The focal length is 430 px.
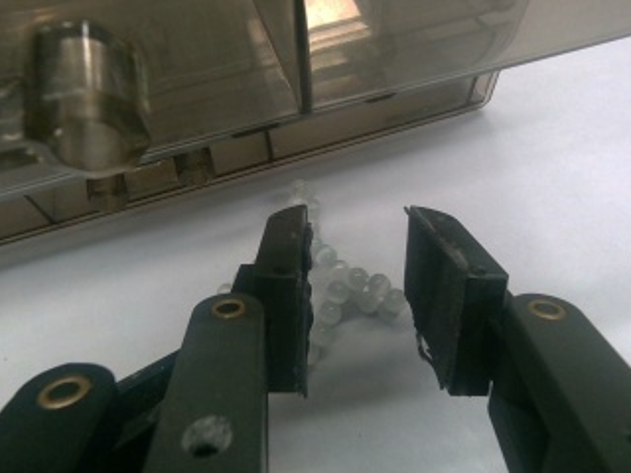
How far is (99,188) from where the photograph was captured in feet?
0.389

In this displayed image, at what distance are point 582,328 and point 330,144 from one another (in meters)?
0.101

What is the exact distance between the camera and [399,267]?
0.124 meters

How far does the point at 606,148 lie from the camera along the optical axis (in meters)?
0.144

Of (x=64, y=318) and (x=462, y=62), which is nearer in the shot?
(x=462, y=62)

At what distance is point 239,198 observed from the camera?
14.1 centimetres

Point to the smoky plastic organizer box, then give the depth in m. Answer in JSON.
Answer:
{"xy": [144, 107], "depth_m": 0.043}

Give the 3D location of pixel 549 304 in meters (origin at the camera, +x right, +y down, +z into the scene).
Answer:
(0.038, 0.011, 0.069)

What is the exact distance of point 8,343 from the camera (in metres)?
0.119

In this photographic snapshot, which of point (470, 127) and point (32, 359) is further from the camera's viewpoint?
point (470, 127)

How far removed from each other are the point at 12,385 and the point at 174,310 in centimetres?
4.5

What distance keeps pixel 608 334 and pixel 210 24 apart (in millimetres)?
119

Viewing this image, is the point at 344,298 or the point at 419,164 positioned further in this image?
the point at 419,164

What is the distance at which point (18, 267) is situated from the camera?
0.132 m

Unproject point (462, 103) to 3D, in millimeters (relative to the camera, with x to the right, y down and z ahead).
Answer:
(52, -47, 152)

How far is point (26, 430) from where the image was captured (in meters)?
0.049

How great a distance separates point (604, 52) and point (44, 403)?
0.699ft

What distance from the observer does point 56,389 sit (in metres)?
0.055
